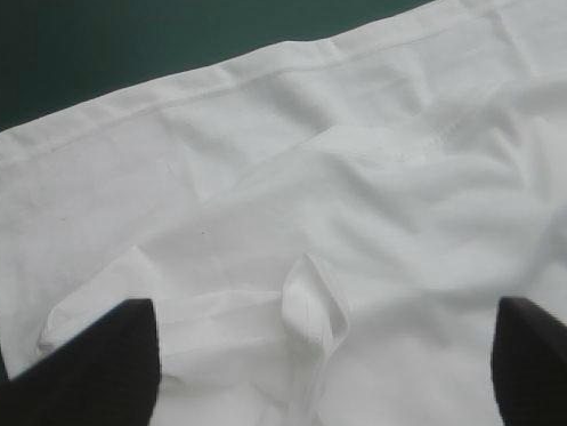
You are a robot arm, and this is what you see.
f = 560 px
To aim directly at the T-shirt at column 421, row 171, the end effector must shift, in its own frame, down.
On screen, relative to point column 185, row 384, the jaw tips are higher.
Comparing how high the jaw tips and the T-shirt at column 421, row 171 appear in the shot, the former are lower.
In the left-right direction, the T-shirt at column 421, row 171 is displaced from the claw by 6.3 centimeters right.
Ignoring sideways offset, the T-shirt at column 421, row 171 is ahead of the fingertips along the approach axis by 24.5 centimeters.
